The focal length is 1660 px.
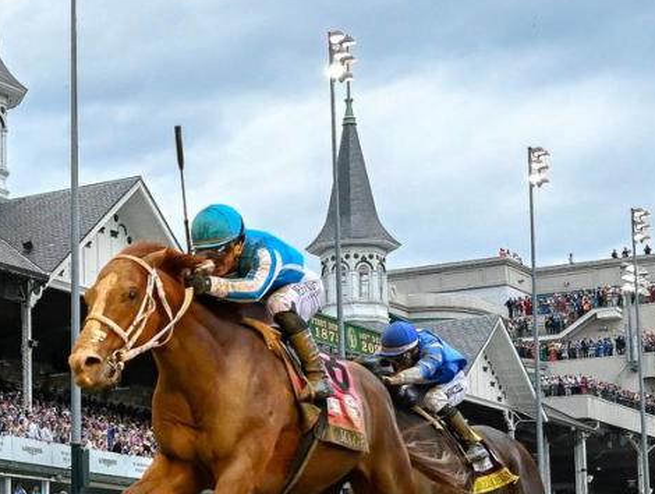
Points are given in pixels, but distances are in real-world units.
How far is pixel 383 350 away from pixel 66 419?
27138 millimetres

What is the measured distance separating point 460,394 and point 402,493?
3.33 metres

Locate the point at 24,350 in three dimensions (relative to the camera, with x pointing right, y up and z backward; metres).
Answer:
(-7.40, -2.55, -40.98)

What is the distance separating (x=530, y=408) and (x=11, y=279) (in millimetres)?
29219

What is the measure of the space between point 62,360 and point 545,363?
3075 cm

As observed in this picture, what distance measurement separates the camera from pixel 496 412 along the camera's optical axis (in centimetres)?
6308

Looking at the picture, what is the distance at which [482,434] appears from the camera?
16780mm

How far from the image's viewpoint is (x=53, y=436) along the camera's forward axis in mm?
38800

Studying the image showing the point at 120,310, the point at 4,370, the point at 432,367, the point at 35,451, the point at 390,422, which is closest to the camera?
the point at 120,310

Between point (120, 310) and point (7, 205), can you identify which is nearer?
point (120, 310)

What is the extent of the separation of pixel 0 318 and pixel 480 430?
32578mm

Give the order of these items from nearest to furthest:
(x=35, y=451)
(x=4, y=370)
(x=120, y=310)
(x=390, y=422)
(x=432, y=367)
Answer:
(x=120, y=310), (x=390, y=422), (x=432, y=367), (x=35, y=451), (x=4, y=370)

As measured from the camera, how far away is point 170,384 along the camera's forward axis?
10.6m

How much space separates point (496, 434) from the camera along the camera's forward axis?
1690 cm

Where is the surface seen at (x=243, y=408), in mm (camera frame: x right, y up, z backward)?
(-537, -1027, -10591)

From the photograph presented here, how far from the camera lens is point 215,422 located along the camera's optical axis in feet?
34.5

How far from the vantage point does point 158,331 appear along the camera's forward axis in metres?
10.4

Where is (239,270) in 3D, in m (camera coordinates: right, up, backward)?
(-0.60, -0.16, -11.35)

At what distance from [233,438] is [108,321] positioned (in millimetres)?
1124

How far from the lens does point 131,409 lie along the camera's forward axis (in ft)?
165

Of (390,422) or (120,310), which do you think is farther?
(390,422)

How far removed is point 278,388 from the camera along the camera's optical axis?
10965 mm

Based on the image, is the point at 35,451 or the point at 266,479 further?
the point at 35,451
